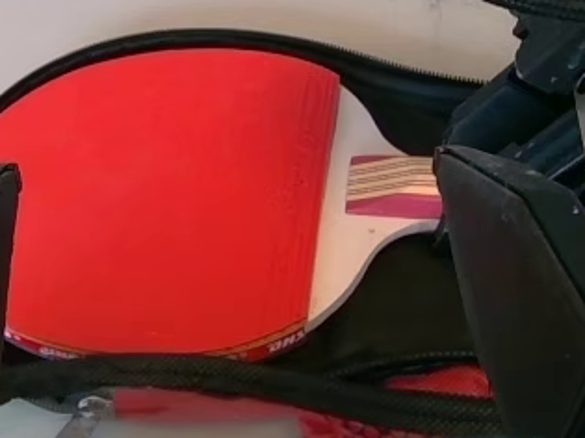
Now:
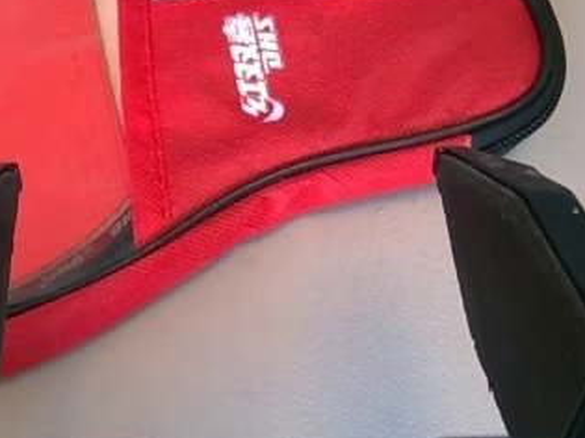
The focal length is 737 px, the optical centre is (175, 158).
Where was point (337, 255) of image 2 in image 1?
hidden
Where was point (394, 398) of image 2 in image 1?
out of view
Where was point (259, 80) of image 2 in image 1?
hidden
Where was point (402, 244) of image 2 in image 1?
out of view
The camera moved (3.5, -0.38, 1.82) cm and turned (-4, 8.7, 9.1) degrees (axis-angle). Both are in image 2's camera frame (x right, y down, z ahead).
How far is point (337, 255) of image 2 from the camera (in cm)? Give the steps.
Same point in image 1: hidden, so can't triangulate
Estimated depth ≈ 20.5 cm
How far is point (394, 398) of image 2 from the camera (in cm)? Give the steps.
Same point in image 1: out of view, so can't triangulate
Estimated depth ≈ 18.3 cm
